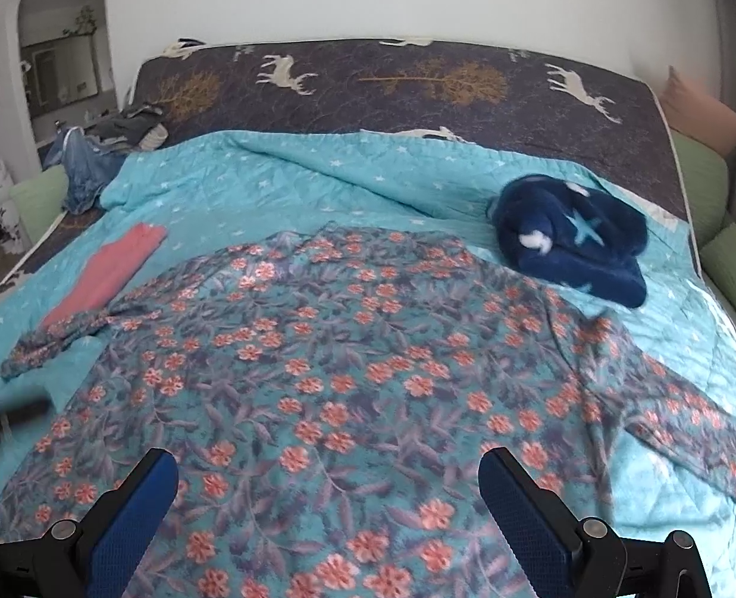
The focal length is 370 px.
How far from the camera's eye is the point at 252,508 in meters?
0.173

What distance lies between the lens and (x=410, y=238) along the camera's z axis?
45.8cm

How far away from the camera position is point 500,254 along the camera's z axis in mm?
447

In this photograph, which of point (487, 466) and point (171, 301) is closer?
point (487, 466)

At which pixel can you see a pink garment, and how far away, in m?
(107, 273), 0.508 m

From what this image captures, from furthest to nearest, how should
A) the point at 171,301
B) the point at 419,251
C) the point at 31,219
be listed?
the point at 31,219 > the point at 419,251 > the point at 171,301

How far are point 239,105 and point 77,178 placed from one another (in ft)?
1.986

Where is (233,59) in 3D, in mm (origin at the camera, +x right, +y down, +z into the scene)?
(-457, -906, 1089)

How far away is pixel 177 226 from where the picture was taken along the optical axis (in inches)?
25.11

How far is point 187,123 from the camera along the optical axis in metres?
1.101

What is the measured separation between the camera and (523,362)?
280 millimetres

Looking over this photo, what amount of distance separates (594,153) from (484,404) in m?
0.959

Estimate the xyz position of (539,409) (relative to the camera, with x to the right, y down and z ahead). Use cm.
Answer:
(12.7, 7.6, 24.1)

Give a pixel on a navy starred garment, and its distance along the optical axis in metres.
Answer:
(576, 231), 0.375 metres

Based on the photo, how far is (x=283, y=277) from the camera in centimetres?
38.9

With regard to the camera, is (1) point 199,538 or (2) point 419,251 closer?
(1) point 199,538

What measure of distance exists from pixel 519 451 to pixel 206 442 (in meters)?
0.206

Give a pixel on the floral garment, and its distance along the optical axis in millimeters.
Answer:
[326,404], 243 millimeters

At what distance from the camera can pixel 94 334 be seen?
1.134 ft

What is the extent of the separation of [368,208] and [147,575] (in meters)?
0.704
